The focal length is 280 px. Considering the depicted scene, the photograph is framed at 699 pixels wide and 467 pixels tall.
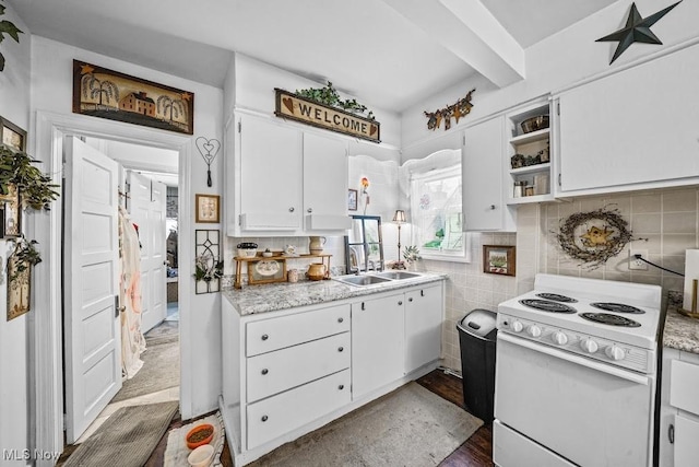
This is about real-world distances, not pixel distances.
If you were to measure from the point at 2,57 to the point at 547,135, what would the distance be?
315cm

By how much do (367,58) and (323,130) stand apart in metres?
0.64

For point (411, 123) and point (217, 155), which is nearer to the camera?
point (217, 155)

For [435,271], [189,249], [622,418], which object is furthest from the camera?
[435,271]

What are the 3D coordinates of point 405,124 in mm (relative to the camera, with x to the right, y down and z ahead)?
(623, -1210, 3072)

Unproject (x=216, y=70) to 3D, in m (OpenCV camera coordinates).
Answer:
(-1.02, -1.26, 2.14)

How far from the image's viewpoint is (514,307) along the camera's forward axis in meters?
1.60

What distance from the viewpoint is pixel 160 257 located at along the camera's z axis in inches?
168

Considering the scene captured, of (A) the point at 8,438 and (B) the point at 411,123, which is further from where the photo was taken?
(B) the point at 411,123

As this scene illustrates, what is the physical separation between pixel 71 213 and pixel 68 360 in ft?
3.18

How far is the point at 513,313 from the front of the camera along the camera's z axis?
5.22 feet

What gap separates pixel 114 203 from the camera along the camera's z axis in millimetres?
2375

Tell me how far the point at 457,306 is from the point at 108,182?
3.27m

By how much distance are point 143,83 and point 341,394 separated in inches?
106

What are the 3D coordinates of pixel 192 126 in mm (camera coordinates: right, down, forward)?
(-1245, -850, 2203)

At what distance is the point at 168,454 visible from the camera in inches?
69.6

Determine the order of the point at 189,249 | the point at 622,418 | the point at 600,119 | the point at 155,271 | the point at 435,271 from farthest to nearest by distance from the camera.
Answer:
1. the point at 155,271
2. the point at 435,271
3. the point at 189,249
4. the point at 600,119
5. the point at 622,418

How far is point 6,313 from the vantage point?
1413mm

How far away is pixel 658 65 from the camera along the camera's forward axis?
4.87 ft

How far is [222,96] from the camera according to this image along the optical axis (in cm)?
235

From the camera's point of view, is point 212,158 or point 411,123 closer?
point 212,158

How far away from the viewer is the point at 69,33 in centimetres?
169

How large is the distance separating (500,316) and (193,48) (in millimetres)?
2648
